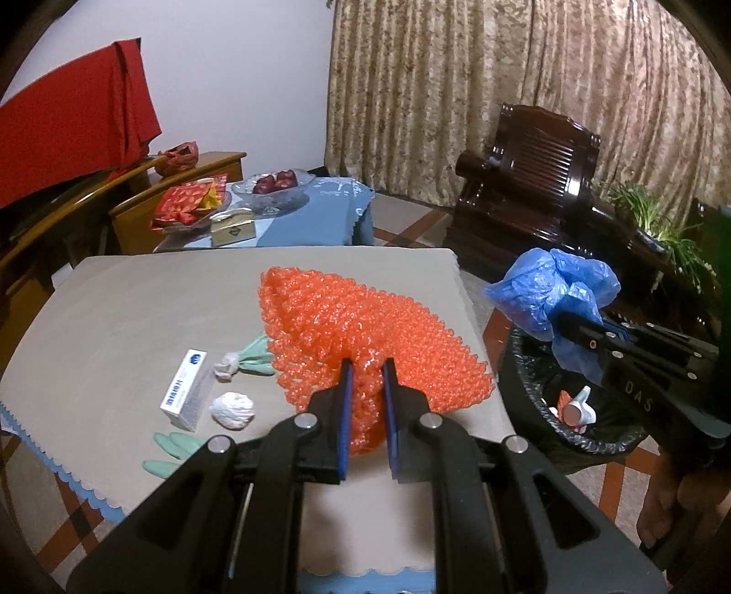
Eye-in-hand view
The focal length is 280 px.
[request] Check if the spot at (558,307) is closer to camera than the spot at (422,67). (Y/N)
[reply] Y
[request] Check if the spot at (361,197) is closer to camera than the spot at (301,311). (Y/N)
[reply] N
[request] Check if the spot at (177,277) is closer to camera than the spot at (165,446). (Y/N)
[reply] N
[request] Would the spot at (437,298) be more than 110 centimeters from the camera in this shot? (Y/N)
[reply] N
